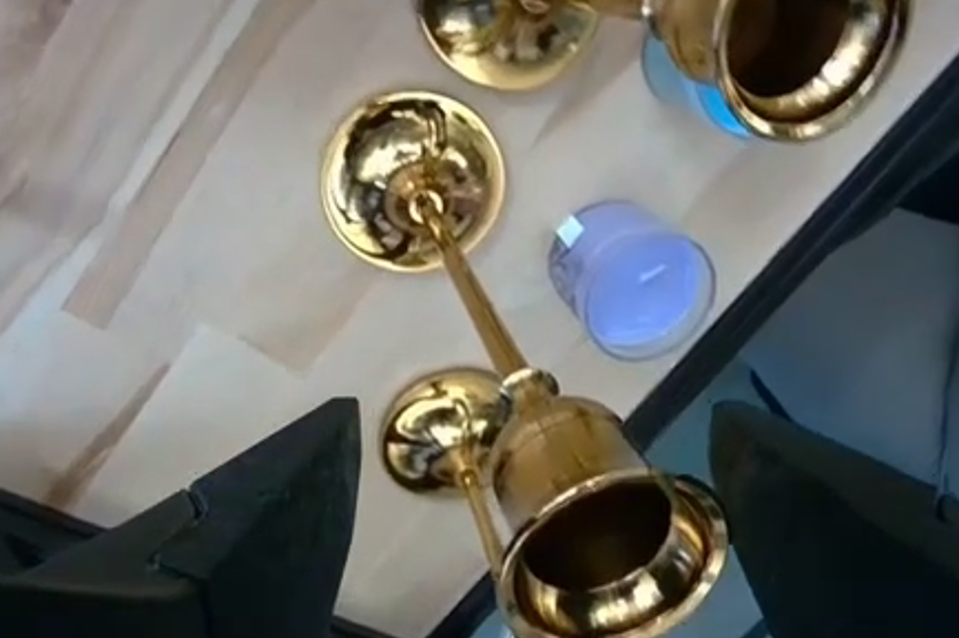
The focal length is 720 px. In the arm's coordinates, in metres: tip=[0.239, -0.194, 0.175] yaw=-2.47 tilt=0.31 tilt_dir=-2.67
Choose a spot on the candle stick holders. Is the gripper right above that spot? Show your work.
Candle stick holders: pixel (417, 187)
Going straight down, the gripper lands at: (534, 436)
Error right in the picture ≈ 0.021 m (measured parallel to the ground, though from here the point appears left of the landing spot)
Error up in the picture ≈ 0.000 m
Picture right, in the arm's axes = (cos(yaw), sin(yaw)) = (cos(-2.47), sin(-2.47)) = (-0.783, -0.622)
Picture up, in the arm's axes = (-sin(yaw), cos(yaw)) = (0.622, -0.783)
Move = error right × picture right + error up × picture up = 0.021 × (-0.783, -0.622) + 0.000 × (0.622, -0.783) = (-0.016, -0.013) m
Goal = tip + move = (0.239, -0.194) + (-0.016, -0.013) = (0.223, -0.207) m
Distance to move = √((-0.016)² + (-0.013)²) = 0.021 m
Lined up (within 0.02 m)? 0.021 ≥ 0.02, so no
